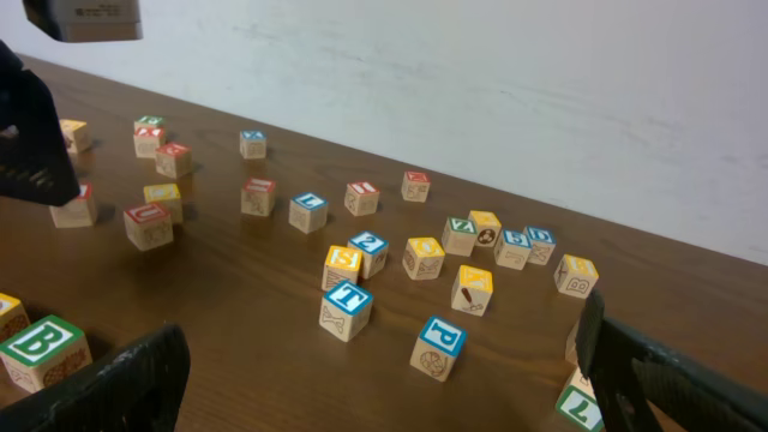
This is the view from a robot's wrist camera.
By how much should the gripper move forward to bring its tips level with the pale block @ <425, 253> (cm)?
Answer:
Looks like 25.5 cm.
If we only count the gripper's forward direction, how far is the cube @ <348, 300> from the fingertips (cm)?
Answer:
Approx. 17.5 cm.
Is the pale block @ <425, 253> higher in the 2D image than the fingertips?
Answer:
Yes.
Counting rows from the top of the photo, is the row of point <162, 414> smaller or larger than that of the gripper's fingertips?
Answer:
The row number is larger for point <162, 414>.
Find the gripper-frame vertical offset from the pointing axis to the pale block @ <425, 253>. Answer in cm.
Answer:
Move 11.9 cm down.
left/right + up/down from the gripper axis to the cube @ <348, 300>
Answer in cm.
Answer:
It's 2.6 cm left and 11.5 cm down.
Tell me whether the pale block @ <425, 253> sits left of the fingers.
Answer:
no
